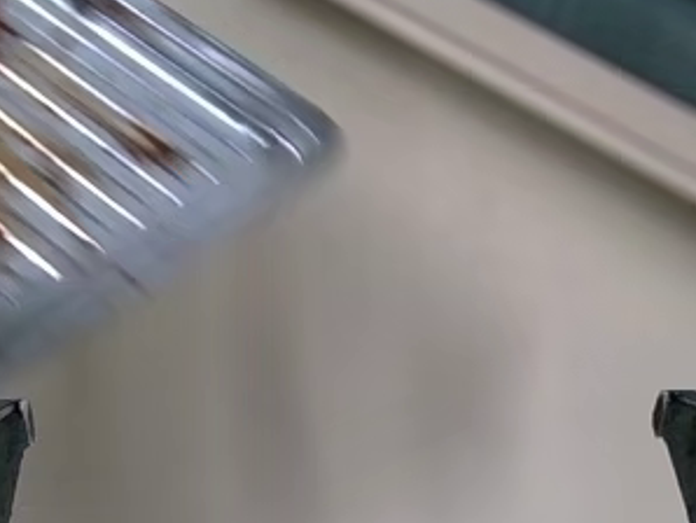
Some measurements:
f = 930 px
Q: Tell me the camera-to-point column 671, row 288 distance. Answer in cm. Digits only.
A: 30.9
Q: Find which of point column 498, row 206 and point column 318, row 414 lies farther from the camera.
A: point column 498, row 206
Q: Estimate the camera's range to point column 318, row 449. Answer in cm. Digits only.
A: 24.7
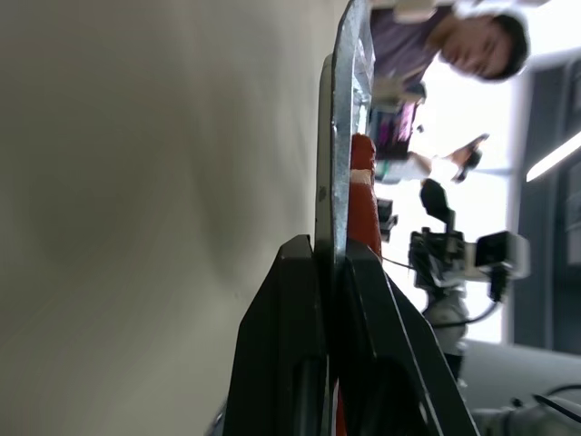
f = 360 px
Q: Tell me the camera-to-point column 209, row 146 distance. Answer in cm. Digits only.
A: 15.5
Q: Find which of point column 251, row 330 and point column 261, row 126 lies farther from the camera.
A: point column 261, row 126
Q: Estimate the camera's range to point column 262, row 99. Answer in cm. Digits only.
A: 19.2
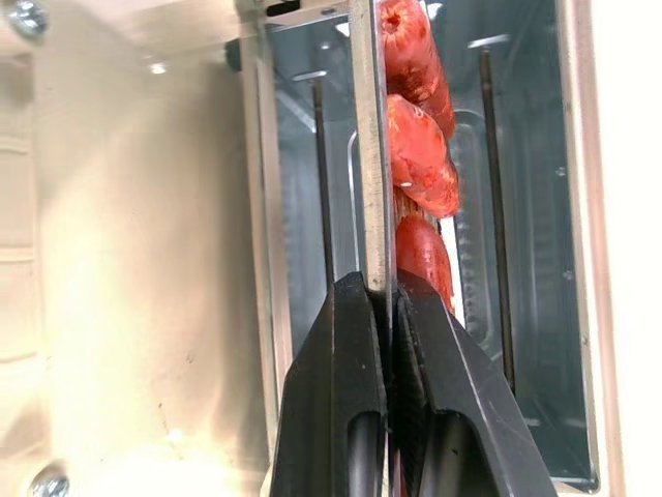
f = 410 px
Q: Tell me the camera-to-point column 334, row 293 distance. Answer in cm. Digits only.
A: 7.9
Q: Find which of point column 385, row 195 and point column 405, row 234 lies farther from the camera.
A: point column 405, row 234
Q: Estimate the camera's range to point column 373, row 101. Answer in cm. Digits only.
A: 8.0
